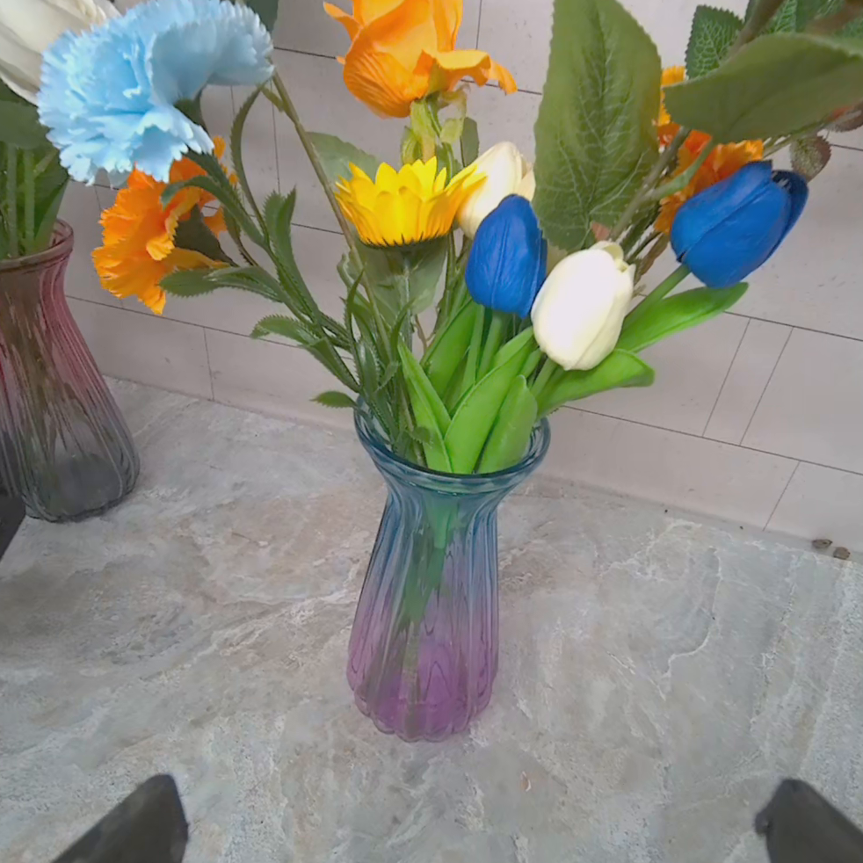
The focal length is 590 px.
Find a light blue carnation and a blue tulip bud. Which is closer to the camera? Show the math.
Light blue carnation: at (189, 41), depth ~ 17.2 cm
Blue tulip bud: at (734, 224), depth ~ 20.0 cm
Depths: 17.2 < 20.0
Answer: light blue carnation
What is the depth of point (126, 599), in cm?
45.8
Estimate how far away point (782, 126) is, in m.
0.192
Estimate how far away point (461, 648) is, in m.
0.357
